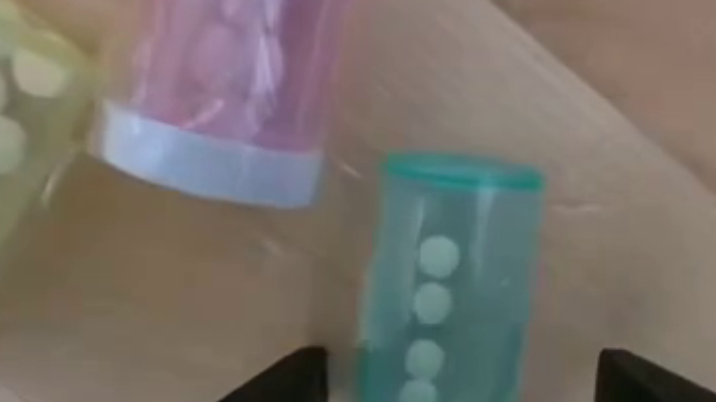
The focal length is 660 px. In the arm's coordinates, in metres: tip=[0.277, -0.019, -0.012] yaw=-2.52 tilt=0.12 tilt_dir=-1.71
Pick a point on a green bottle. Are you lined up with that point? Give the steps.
Green bottle: pixel (439, 372)
Spot straight below the gripper: (469, 380)
Offset right in the image: about -0.005 m
Offset up in the image: about 0.003 m
Image right, in the arm's axes = (cos(yaw), sin(yaw)) = (cos(-2.52), sin(-2.52)) = (-0.813, -0.582)
Image up, in the arm's axes = (-sin(yaw), cos(yaw)) = (0.582, -0.813)
Move = offset right * image right + offset up * image up = -0.005 * (-0.813, -0.582) + 0.003 * (0.582, -0.813) = (0.006, 0.000) m
New position = tip + move = (0.277, -0.019) + (0.006, 0.000) = (0.283, -0.019) m
Distance to move = sqrt(0.006^2 + 0.000^2) = 0.006 m
Lined up (within 0.02 m)? 0.006 < 0.02, so yes
